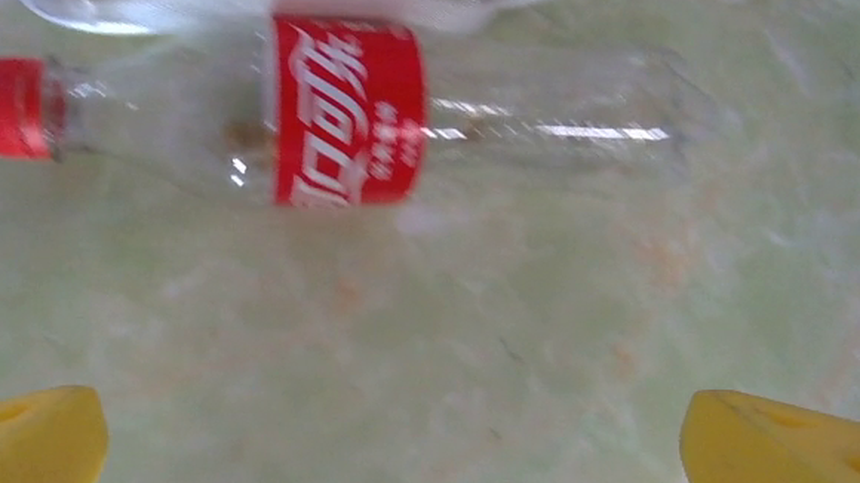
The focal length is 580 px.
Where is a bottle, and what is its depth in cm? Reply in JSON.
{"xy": [301, 111], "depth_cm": 16.7}
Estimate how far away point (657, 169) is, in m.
0.271
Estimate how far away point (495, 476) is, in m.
0.221
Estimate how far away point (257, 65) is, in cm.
17.7
